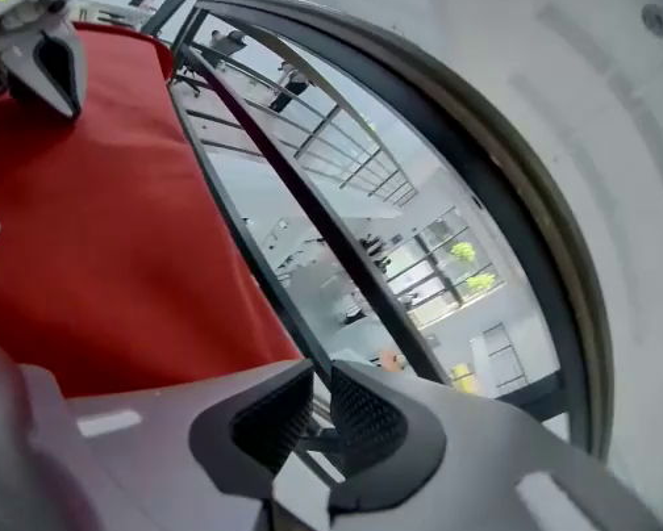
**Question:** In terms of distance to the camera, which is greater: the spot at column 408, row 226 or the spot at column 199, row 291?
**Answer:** The spot at column 408, row 226

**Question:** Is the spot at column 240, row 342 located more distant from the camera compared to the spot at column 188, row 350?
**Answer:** Yes

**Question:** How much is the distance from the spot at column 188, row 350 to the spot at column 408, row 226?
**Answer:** Roughly 7837 millimeters

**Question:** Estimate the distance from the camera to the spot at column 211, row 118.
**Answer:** Roughly 976 millimeters

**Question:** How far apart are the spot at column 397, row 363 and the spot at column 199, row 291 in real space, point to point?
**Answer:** Roughly 5906 millimeters

